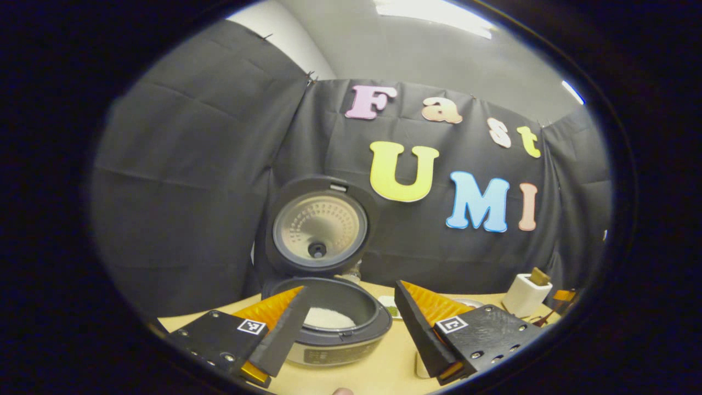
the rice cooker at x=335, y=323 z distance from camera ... 321mm
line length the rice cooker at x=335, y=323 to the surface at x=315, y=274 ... 160mm
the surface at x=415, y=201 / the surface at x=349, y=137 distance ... 559mm
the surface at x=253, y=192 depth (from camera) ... 806mm
